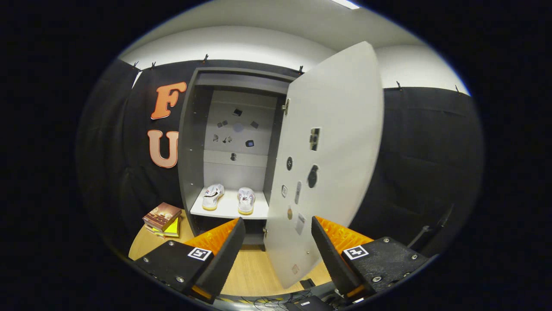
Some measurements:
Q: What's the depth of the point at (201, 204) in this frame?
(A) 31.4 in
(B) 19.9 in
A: (B)
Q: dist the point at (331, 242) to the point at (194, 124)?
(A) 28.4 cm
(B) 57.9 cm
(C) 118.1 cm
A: (B)
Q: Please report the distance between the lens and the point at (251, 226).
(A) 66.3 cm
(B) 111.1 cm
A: (A)
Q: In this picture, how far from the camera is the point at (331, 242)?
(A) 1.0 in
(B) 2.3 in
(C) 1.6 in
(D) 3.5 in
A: (D)
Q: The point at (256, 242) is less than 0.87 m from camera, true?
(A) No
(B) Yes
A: (B)
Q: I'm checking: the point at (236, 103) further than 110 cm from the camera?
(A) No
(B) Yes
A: (A)
